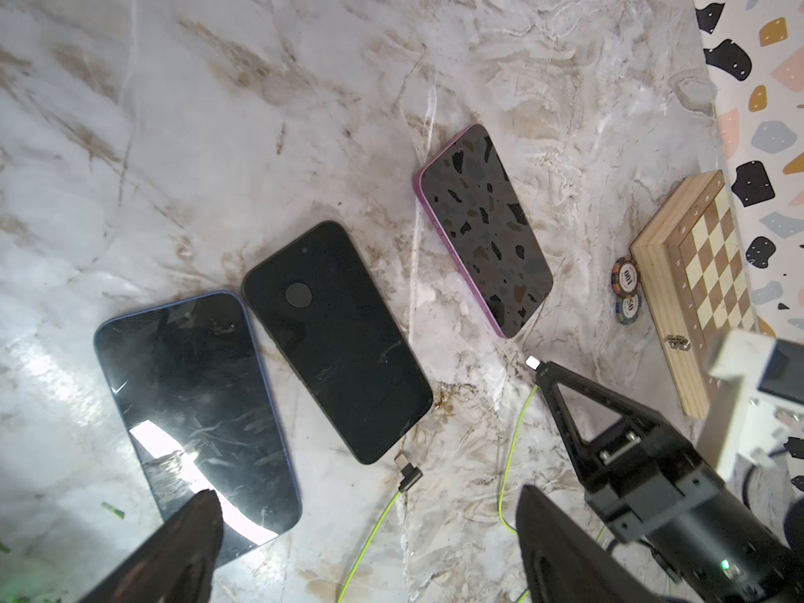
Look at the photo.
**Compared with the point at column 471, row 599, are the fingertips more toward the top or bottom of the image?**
top

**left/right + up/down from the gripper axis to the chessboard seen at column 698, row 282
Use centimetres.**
right by 33.5cm, down by 4.0cm

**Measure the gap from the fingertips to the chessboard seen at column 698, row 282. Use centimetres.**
42.5cm

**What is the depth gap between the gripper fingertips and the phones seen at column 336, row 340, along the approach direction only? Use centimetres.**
12.1cm

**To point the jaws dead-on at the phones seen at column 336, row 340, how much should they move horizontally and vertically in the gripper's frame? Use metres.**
left by 0.021m, down by 0.022m

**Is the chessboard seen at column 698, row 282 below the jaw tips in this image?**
no

